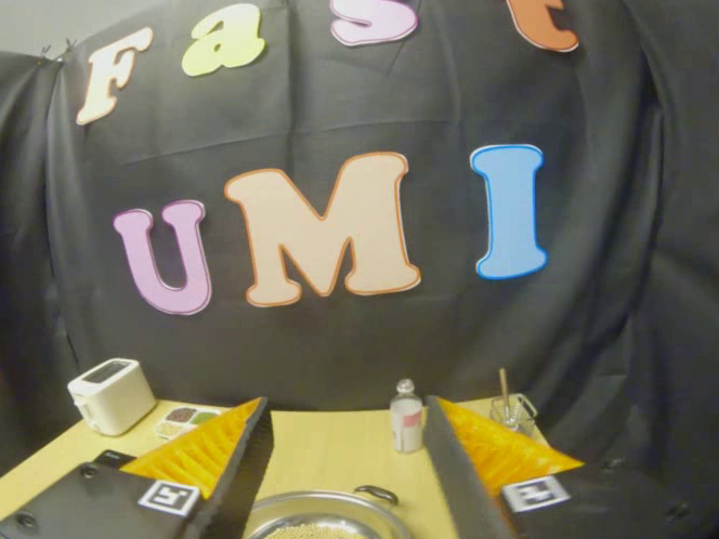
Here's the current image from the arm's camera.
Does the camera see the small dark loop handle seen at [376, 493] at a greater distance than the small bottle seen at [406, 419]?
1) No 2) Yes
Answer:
1
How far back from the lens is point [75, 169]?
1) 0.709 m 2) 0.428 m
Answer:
1
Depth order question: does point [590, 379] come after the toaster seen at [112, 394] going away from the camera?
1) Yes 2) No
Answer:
1
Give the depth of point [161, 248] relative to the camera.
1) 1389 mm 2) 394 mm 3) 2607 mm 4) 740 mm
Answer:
4
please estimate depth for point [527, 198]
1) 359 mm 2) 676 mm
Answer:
2
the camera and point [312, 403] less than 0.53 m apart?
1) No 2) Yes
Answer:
1
